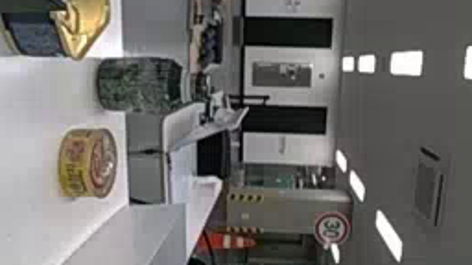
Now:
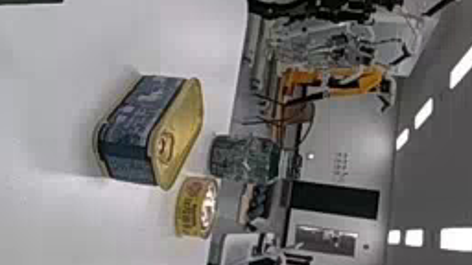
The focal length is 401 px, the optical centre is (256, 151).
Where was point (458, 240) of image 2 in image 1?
[407, 64]
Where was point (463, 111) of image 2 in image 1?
out of view
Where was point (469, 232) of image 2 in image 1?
[417, 56]
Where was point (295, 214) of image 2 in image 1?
[250, 51]
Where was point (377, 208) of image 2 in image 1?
[330, 36]
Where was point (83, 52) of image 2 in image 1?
out of view
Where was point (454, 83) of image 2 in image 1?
out of view
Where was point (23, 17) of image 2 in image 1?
out of view
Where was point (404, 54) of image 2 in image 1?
out of view
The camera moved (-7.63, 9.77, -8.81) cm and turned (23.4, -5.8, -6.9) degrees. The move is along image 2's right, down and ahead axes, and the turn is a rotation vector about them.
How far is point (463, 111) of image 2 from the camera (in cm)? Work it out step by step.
In image 1: out of view, so can't triangulate
Estimated depth ≈ 518.6 cm
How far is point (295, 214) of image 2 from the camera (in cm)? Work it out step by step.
In image 1: (250, 51)
Lens distortion: small
Corrected for the turn = (250, 51) rotated by (-23.4, 5.8, 6.9) degrees = (293, 220)
Shift in y = 220 - 214 = 6 px, too small to triangulate
Estimated depth ≈ 895.5 cm
